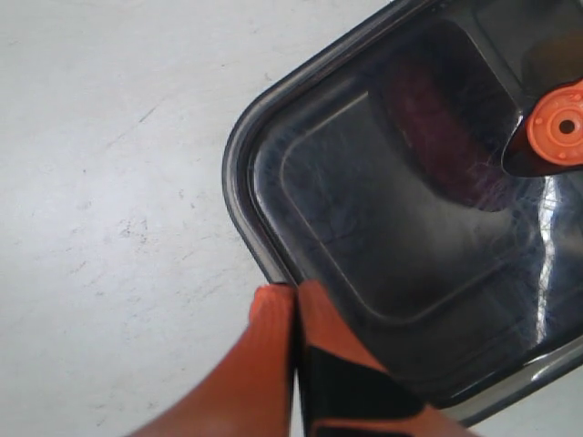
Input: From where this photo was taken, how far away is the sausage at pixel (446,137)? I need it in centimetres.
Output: It's roughly 23.8 centimetres from the lens.
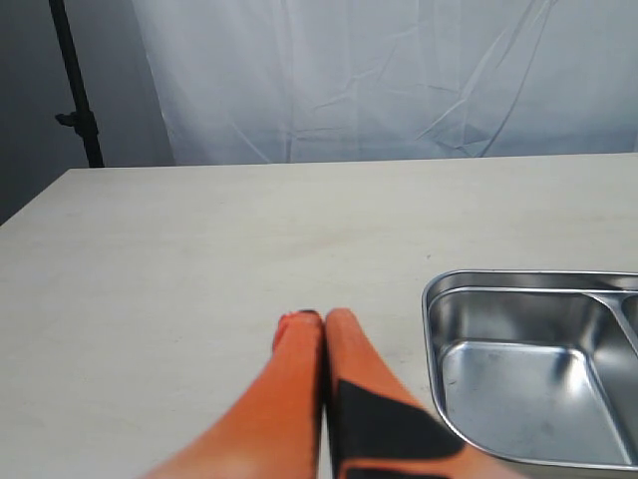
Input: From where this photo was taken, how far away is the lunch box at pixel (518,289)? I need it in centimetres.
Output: It's roughly 36.0 centimetres from the lens.
